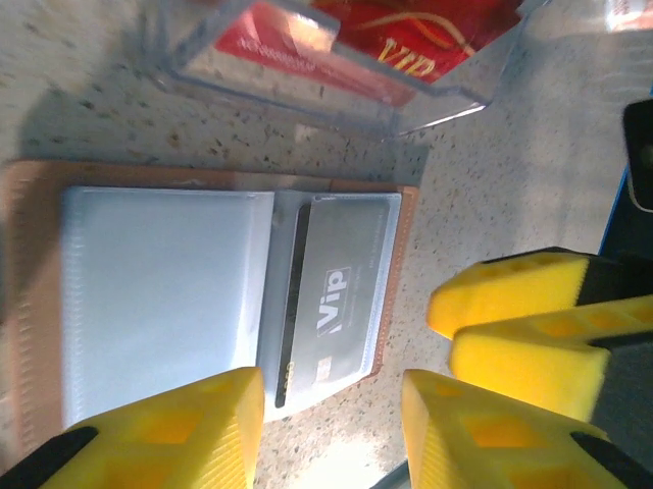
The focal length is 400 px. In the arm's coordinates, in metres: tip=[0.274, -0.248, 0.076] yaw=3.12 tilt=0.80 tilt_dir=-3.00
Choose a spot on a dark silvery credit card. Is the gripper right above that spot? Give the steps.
Dark silvery credit card: pixel (328, 346)
Going straight down, the gripper lands at: (215, 308)
Gap right in the image ≈ 0.050 m
Gap up in the image ≈ -0.039 m
Image right, in the arm's axes = (cos(yaw), sin(yaw)) = (cos(3.12), sin(3.12)) = (-1.000, 0.022)
Image up, in the arm's axes = (-sin(yaw), cos(yaw)) = (-0.022, -1.000)
Move = gap right · image right + gap up · image up = 0.050 · (-1.000, 0.022) + (-0.039) · (-0.022, -1.000) = (-0.049, 0.040) m
Goal = tip + move = (0.274, -0.248) + (-0.049, 0.040) = (0.225, -0.208) m
Length of the move = √((-0.049)² + 0.040²) = 0.063 m
Lined up (within 0.02 m)? 0.063 ≥ 0.02, so no
